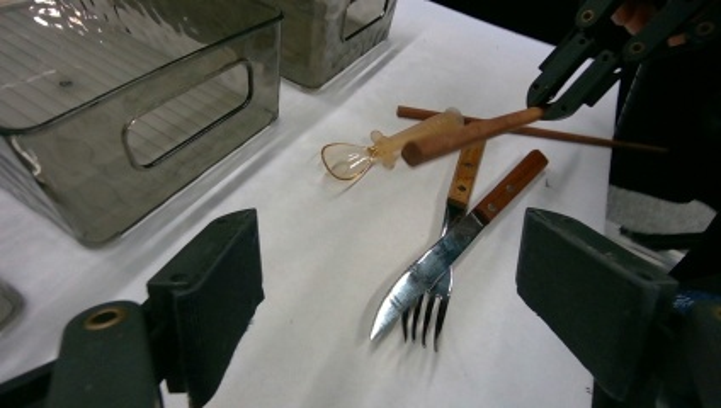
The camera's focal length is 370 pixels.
- camera-to-point (255, 133) distance: 10 inches.
- depth to point (50, 191): 6 inches.
- point (558, 85) distance from lens: 7 inches.
- relative depth point (432, 68) wrt point (113, 187): 8 inches.
- distant one of point (480, 361), point (257, 187): Point (257, 187).
